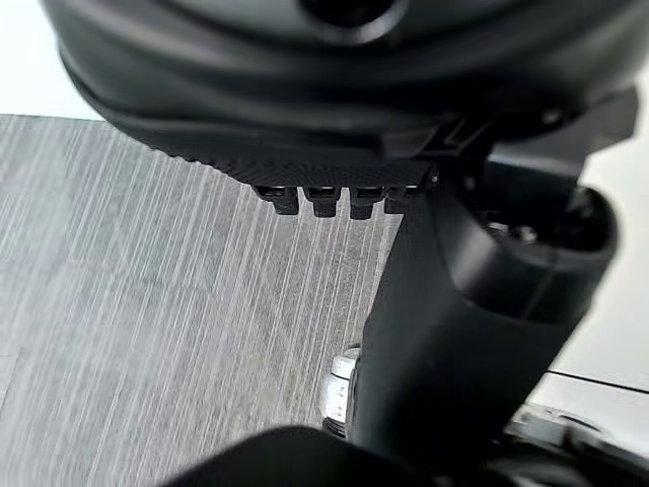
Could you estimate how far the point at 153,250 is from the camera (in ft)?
2.44

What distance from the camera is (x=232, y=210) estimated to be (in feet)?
2.42

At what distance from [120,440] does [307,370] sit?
44.4 cm

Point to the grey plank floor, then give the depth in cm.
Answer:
(152,305), 71.6 cm

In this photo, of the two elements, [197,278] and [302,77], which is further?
[197,278]

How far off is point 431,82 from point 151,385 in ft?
2.68

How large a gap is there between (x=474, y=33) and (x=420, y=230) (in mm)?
36

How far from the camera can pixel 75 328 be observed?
73.7 cm

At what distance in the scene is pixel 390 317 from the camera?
0.08 m

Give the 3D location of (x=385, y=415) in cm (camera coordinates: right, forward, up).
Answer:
(1.3, 8.3, -4.2)

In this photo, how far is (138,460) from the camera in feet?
2.14

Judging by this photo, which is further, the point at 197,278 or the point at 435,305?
the point at 197,278

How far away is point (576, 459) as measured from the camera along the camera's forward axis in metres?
0.07

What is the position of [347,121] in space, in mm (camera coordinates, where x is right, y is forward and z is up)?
(2, 54, 24)

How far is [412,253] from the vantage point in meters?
0.07

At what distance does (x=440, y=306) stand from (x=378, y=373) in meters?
0.03

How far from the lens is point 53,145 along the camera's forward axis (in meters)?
0.87

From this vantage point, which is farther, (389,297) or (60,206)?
(60,206)
